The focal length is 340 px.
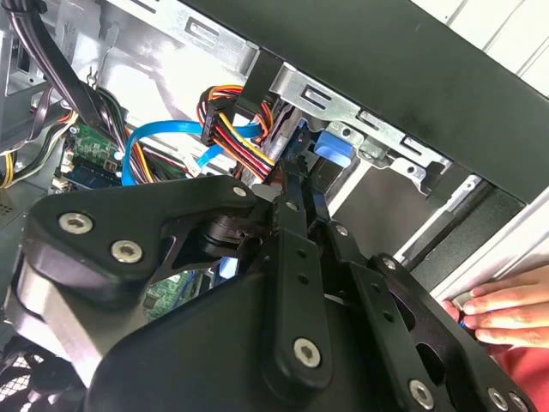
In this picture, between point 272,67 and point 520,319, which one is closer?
point 272,67

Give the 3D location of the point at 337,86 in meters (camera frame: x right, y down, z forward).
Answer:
(0.024, -0.043, 0.124)

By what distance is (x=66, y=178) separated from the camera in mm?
309

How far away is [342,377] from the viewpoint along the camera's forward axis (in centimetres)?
7.2

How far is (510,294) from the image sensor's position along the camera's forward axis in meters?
0.361

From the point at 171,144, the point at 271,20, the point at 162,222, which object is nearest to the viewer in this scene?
the point at 162,222

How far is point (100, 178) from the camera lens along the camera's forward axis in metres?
0.308

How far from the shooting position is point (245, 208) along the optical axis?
113mm

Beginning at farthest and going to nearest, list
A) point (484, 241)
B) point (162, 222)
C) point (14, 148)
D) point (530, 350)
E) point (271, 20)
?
point (530, 350)
point (14, 148)
point (484, 241)
point (271, 20)
point (162, 222)

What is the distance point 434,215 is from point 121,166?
0.269m

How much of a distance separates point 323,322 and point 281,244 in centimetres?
2.6

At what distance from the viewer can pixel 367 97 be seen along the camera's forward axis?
0.125 metres

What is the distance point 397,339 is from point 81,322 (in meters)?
0.069

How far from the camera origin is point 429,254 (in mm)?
163

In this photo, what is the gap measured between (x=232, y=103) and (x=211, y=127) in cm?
1.5

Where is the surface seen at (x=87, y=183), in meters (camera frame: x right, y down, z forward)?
(-0.163, -0.018, 0.298)

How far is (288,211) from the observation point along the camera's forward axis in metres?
0.123

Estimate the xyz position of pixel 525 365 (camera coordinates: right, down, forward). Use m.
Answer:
(0.424, 0.272, 0.565)

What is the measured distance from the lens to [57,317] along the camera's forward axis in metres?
0.070

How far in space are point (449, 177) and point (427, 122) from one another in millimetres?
31

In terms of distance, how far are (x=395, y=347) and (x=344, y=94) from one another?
8.8 centimetres

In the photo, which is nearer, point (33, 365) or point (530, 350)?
point (33, 365)

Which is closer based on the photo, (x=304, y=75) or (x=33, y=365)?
(x=304, y=75)
